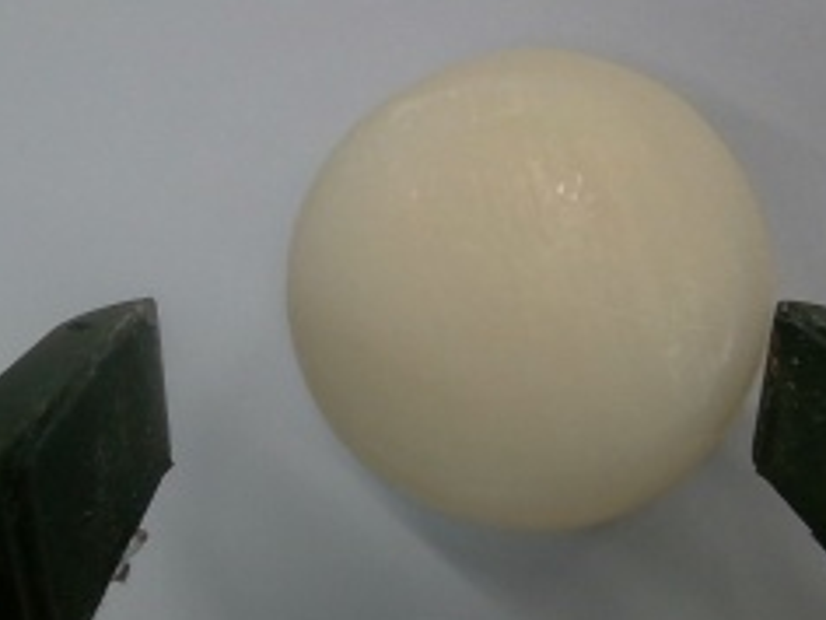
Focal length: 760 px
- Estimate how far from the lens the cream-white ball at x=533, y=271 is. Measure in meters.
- ~0.093m.
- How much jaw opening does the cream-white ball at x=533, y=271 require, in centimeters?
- ~6.5cm.
